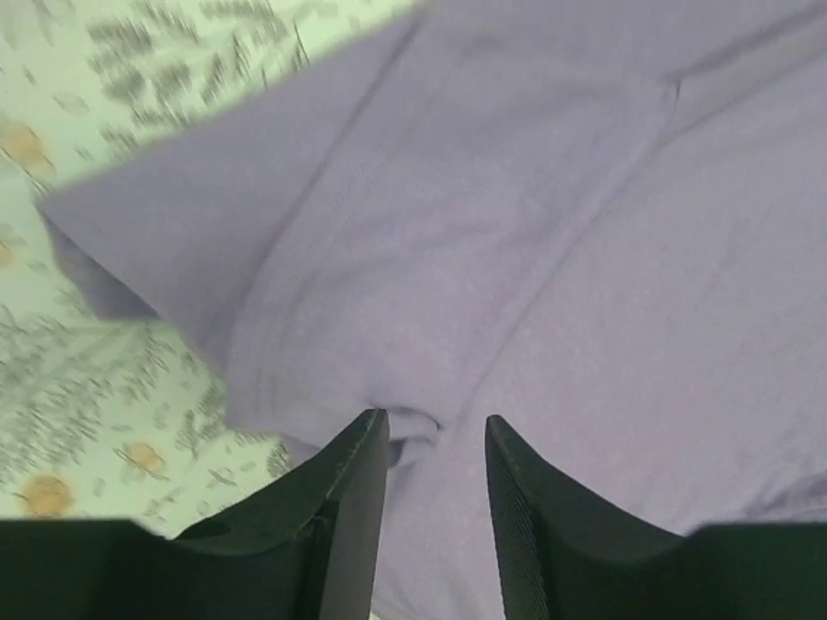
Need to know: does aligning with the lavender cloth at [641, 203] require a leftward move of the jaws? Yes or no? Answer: no
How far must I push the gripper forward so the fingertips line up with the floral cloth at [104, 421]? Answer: approximately 50 millimetres
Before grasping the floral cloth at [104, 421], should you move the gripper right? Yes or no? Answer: no
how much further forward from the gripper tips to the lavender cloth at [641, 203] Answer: approximately 137 millimetres
